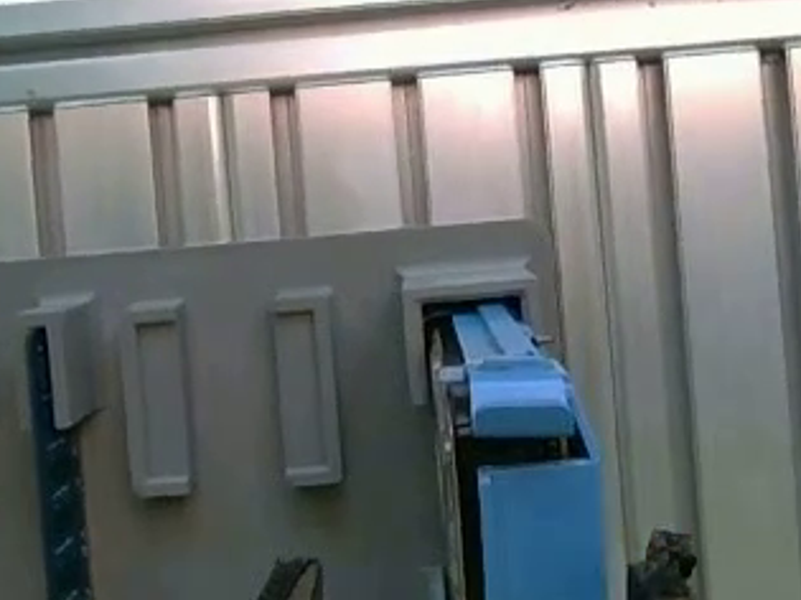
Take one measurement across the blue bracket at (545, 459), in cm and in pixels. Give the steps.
True size ≈ 2.1 cm
Edges: (479, 467), (598, 454)
Size in the image = √((598 - 479)² + (467 - 454)²) = 120 px
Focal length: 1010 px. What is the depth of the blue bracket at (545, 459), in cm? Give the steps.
Distance = focal length · true size / size in the image = 1010 · 2.1 / 120 = 17.7 cm
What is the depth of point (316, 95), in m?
0.33
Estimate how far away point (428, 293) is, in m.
0.28
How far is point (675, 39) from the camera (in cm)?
32.5
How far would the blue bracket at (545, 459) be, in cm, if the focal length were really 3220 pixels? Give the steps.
Distance = focal length · true size / size in the image = 3220 · 2.1 / 120 = 56.4 cm
